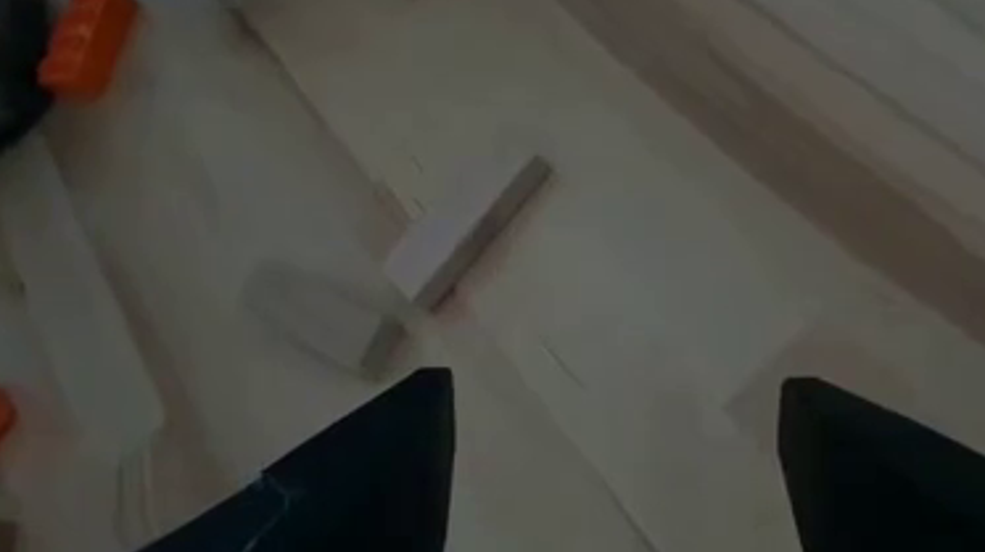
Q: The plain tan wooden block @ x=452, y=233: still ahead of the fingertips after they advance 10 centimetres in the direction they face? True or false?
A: true
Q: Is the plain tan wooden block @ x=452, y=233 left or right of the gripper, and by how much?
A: Lining my fingers up with the plain tan wooden block @ x=452, y=233 takes a sideways move of 48 millimetres left.
